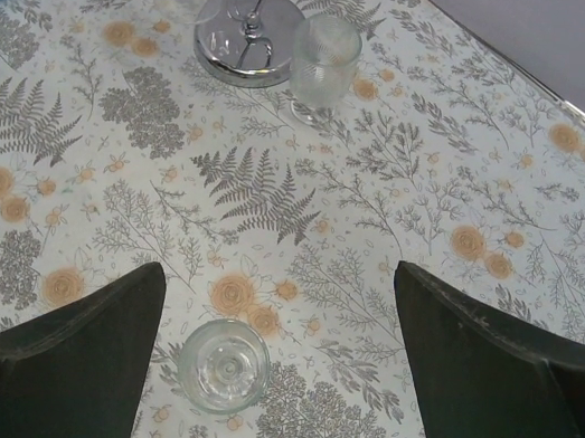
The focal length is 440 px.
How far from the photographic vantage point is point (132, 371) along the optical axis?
0.116 metres

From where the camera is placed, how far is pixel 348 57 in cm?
43.4

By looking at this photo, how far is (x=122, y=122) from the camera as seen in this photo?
0.507 m

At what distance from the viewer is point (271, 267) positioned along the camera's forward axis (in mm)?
463

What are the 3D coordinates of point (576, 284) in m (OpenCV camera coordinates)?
(0.312, 0.072, 0.485)

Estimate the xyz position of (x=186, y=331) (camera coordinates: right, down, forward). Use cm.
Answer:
(-10.5, 11.1, 43.3)

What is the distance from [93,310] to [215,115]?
448mm

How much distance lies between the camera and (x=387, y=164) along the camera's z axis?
51.6cm

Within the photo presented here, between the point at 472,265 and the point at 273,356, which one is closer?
the point at 273,356

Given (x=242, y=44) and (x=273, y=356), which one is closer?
(x=273, y=356)

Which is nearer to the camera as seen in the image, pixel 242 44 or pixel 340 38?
pixel 340 38

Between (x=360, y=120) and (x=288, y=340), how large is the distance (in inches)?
10.77

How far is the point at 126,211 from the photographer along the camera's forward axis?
47.0 centimetres

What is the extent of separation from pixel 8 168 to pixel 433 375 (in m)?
0.514

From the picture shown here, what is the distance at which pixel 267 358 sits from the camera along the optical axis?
0.339m

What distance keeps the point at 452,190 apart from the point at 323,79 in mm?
201

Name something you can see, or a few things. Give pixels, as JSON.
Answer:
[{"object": "silver wine glass rack", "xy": [249, 38]}]

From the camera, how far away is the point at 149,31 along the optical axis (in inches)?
21.82
